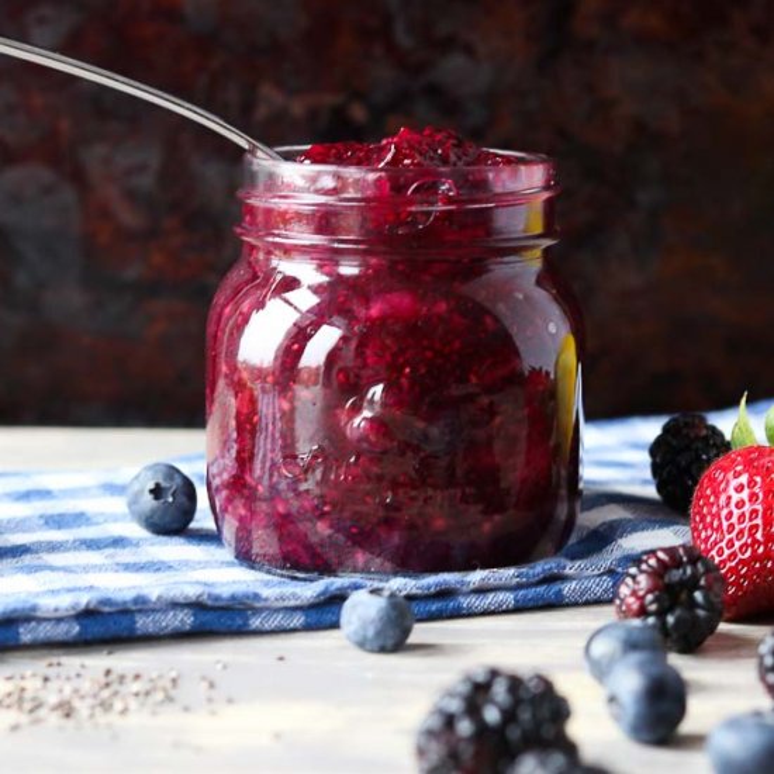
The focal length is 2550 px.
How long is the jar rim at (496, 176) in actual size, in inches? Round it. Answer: 3 inches or so.
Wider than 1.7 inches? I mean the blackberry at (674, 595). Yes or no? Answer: no
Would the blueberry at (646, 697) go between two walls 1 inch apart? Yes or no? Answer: yes
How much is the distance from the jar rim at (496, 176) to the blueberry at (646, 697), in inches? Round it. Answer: Best guess: 5 inches.
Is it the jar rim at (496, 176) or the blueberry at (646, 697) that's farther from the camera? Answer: the jar rim
